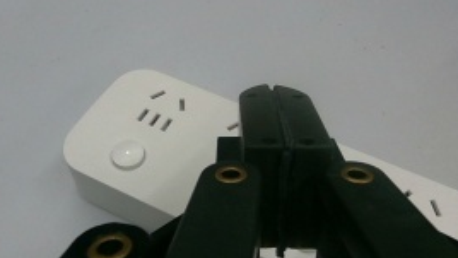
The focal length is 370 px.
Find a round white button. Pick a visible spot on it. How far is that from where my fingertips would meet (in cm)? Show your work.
Where the fingertips would meet: at (277, 141), depth ≈ 11.2 cm
Round white button: at (127, 152), depth ≈ 16.6 cm
Ahead = object depth - fingertip depth = 16.6 - 11.2 = 5.4 cm
Right of the fingertips ≈ -6.2 cm
Down from the fingertips ≈ 0.6 cm
Distance = √(ahead² + right² + down²) = √(5.4² + (-6.2)² + 0.6²) = 8.2 cm
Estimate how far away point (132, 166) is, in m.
0.163
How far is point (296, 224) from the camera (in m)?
0.087
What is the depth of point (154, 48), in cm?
25.3
